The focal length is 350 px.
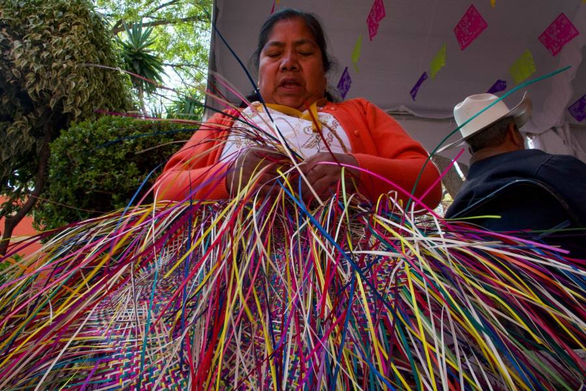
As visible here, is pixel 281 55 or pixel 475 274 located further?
pixel 281 55

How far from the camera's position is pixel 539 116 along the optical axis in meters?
3.01

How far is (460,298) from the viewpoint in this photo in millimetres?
432

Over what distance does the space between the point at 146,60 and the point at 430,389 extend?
218 inches

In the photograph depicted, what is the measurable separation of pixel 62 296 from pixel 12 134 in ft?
6.63

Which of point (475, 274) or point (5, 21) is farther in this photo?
point (5, 21)

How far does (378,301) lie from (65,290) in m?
0.46

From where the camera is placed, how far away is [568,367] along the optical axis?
1.30 feet

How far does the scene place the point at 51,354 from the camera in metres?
0.45

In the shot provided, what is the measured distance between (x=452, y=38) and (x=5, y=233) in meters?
3.02

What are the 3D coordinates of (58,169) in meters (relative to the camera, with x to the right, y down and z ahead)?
(-0.98, -0.11, 1.48)

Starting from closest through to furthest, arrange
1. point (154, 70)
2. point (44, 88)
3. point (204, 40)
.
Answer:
1. point (44, 88)
2. point (154, 70)
3. point (204, 40)

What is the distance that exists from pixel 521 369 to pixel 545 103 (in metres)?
3.36

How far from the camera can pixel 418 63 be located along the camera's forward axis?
2.72 m

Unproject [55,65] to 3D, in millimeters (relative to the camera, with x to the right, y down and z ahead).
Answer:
(-1365, -747, 2031)

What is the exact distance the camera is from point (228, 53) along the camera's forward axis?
226 centimetres

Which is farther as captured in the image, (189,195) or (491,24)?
(491,24)

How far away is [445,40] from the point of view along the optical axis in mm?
2617

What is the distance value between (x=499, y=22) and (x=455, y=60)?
14.0 inches

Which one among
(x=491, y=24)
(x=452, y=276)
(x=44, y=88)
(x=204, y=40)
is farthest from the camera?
(x=204, y=40)

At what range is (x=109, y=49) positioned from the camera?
2.45m

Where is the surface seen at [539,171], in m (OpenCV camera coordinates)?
(0.59, -0.06, 0.85)

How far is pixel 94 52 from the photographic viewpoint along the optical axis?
7.25ft
